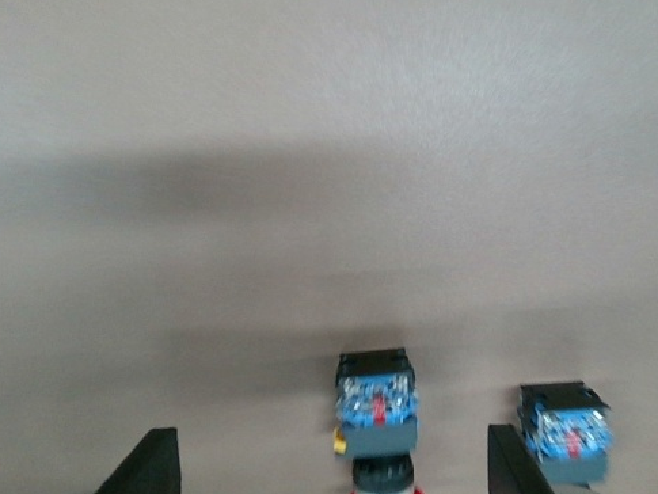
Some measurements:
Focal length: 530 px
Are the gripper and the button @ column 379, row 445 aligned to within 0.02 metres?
No.
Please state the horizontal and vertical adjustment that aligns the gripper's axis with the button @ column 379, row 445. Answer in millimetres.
Right: 16 millimetres / down: 35 millimetres.
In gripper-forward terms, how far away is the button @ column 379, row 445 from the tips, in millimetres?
60 millimetres.
